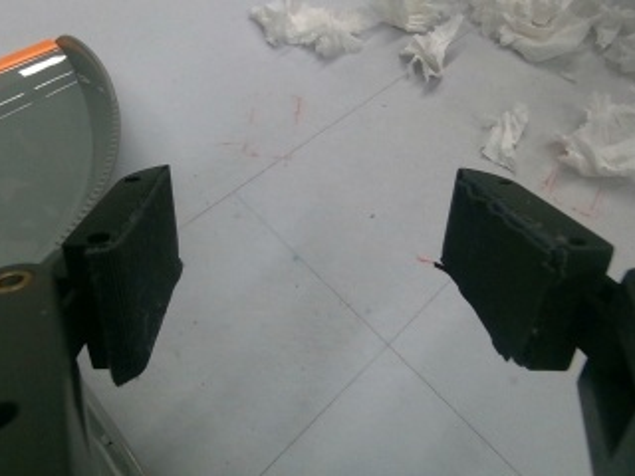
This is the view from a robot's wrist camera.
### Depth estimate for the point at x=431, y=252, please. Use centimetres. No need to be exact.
19 cm.

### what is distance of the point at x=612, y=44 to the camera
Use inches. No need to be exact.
11 in.

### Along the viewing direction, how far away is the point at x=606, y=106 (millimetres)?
225 mm.

